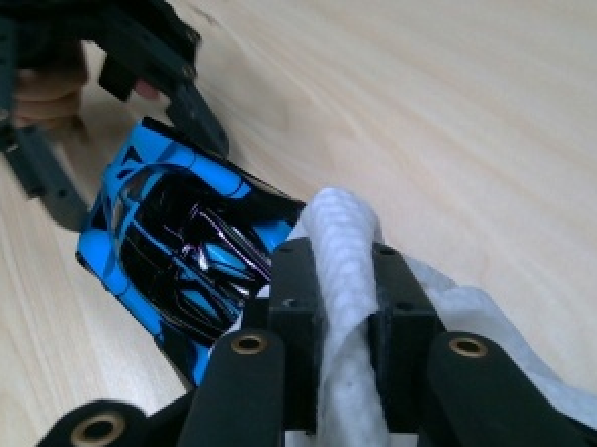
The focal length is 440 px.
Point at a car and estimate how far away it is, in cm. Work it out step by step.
Position in the image: (189, 223)
Opposite edges: (130, 308), (230, 163)
Span in the image = sqrt((230 - 130)^2 + (308 - 163)^2) = 176 px
Physical span: about 6.2 cm
Distance = focal length * physical span / span in the image = 440 * 6.2 / 176 = 15.5 cm
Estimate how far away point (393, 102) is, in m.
0.230
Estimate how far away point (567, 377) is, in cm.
13.6
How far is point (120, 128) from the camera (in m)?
0.267
